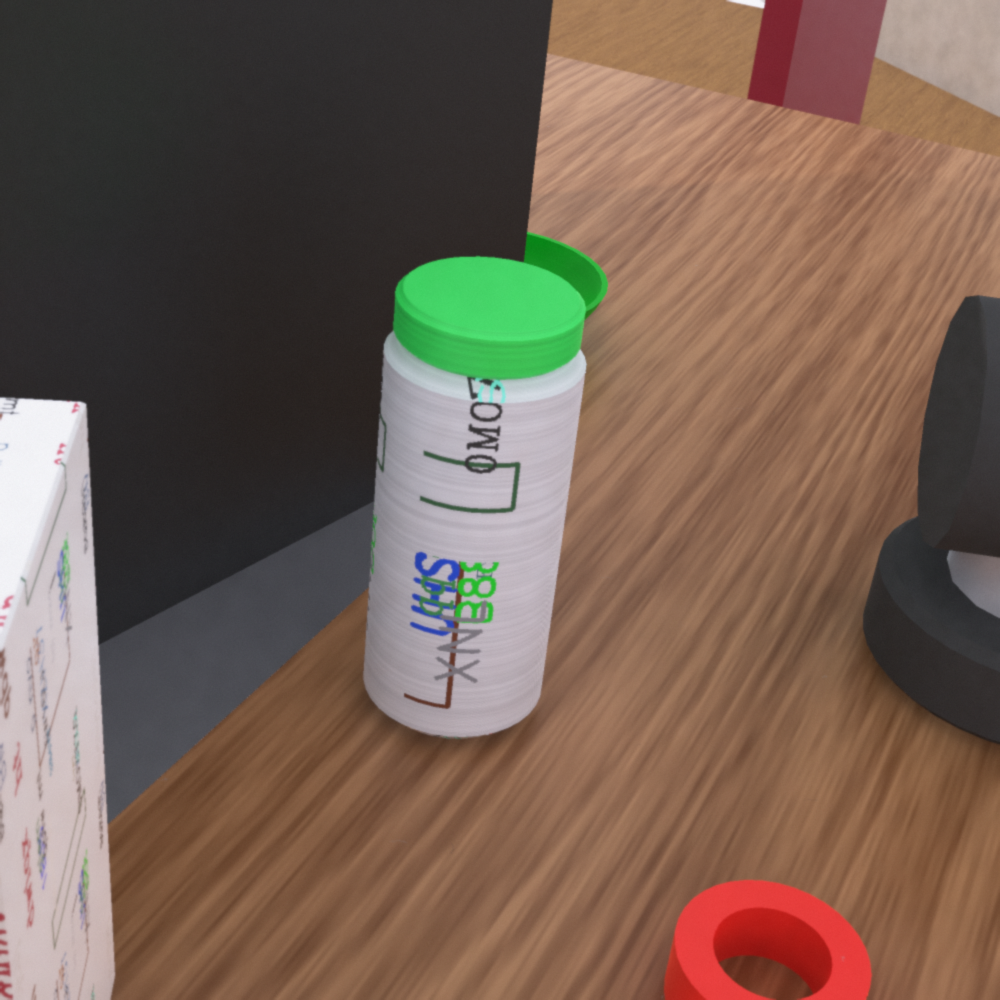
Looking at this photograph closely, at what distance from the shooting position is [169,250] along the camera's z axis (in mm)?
480

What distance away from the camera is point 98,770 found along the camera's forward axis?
14.24 inches

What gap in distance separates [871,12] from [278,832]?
1.502 m

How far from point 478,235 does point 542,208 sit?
1.050 ft

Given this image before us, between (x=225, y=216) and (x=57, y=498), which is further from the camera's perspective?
(x=225, y=216)

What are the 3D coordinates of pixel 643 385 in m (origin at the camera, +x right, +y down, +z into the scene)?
(0.068, -0.054, 0.732)

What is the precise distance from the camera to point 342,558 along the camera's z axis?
0.585 meters

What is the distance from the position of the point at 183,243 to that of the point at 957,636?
11.20 inches

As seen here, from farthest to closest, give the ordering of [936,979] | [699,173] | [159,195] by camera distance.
[699,173], [159,195], [936,979]

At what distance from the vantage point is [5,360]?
0.447 m

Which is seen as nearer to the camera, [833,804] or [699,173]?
[833,804]

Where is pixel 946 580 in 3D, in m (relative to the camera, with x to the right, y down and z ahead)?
(0.158, 0.028, 0.548)

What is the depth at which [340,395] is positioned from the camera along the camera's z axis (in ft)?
1.894

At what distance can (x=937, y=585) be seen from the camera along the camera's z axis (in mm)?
545

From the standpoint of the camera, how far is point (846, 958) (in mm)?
414

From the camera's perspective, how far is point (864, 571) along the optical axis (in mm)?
613

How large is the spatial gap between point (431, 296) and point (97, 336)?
10.8cm
